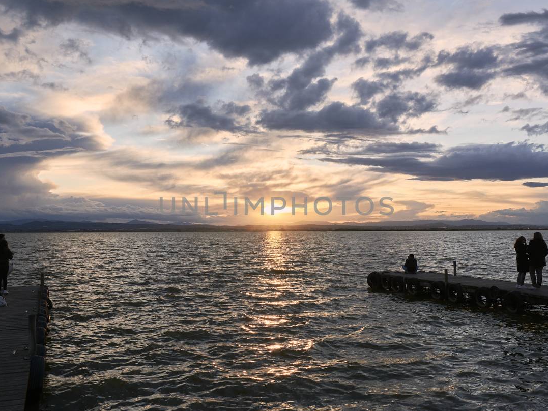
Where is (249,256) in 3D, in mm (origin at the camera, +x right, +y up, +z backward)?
(-3792, -7853, -69464)

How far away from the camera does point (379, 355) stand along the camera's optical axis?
50.2ft

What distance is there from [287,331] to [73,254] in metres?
67.5

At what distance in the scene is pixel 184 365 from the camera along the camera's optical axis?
14.3 metres

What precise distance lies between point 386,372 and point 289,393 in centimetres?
330

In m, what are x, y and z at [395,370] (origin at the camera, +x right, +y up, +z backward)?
(3.67, -4.98, -13.67)

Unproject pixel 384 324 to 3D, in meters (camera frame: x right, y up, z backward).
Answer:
(4.91, -5.30, -20.14)

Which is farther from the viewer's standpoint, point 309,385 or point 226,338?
point 226,338

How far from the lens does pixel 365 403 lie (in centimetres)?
1122

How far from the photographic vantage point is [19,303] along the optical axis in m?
19.7

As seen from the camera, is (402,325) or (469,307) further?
(469,307)

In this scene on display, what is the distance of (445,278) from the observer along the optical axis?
26.2m

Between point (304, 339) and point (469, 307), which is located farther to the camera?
point (469, 307)

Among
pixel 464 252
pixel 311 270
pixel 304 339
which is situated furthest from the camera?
pixel 464 252

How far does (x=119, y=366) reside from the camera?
14186 mm

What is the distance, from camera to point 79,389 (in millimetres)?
12319

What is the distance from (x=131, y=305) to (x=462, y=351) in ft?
55.1

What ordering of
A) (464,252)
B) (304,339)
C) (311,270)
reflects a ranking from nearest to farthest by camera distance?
(304,339) < (311,270) < (464,252)

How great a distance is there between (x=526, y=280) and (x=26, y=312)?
30.7 meters

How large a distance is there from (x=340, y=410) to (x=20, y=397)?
6.99 m

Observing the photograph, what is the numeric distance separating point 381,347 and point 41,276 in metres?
19.0

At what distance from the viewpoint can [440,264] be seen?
168ft

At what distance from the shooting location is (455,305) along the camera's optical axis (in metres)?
25.1
